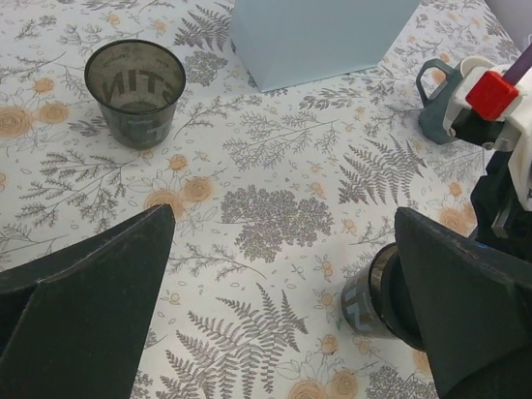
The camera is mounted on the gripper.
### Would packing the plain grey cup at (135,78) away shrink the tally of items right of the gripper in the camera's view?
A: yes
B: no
B

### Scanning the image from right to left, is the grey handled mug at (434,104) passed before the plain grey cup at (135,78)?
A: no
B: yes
B

